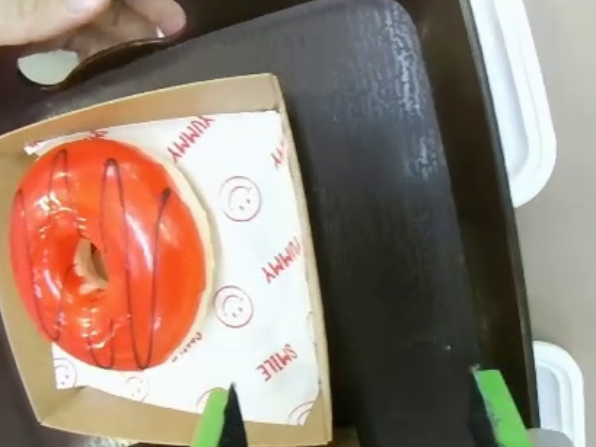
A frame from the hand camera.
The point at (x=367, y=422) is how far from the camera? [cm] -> That's 21.3 centimetres.
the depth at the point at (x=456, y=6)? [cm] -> It's roughly 15.5 centimetres from the lens.
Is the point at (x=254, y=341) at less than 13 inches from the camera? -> yep
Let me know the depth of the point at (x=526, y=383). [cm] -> The camera is 17.1 centimetres from the point at (x=526, y=383).
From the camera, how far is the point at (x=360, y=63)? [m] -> Looks like 0.188 metres.
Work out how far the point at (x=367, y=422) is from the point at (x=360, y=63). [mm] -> Roughly 147 millimetres in a straight line.
